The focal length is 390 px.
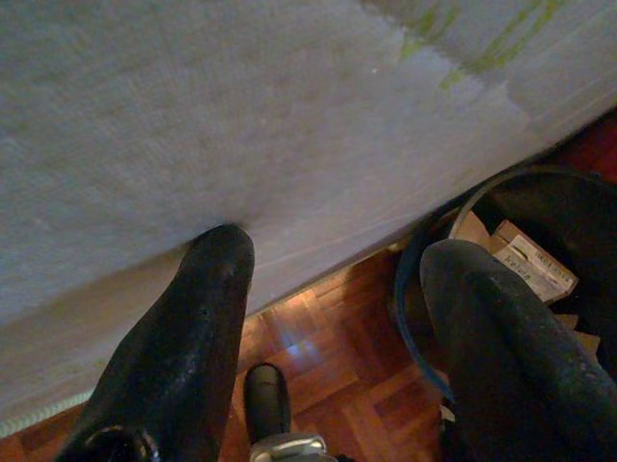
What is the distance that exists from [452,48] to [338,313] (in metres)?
0.58

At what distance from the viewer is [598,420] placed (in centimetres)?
5.2

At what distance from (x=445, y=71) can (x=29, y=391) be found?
21.1 cm

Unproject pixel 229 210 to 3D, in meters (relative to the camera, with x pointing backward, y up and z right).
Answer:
(-0.090, 0.005, -0.019)

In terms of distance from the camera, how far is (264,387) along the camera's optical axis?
575 mm

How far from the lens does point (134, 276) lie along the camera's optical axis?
0.336ft

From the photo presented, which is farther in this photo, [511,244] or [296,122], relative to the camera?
[511,244]

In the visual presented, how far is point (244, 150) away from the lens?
70 mm

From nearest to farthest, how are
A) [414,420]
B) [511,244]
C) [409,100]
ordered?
[409,100] → [511,244] → [414,420]

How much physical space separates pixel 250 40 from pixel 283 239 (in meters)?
0.09

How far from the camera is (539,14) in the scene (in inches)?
2.82

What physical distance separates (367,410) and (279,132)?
62.3 centimetres

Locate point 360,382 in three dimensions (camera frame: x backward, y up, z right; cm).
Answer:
(-61.5, -23.5, 7.8)

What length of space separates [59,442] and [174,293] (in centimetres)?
61.5

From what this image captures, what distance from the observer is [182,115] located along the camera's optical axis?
0.06m

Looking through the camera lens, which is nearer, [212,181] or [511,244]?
[212,181]

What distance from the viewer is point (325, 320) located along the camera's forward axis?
24.56 inches

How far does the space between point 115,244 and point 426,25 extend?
0.228ft

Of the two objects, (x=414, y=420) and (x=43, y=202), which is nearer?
(x=43, y=202)

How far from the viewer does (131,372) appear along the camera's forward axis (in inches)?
2.26

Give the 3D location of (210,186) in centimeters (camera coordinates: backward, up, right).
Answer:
(-7.4, 0.9, -1.9)

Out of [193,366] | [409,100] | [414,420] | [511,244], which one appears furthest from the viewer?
[414,420]

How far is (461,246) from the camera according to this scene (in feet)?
0.30
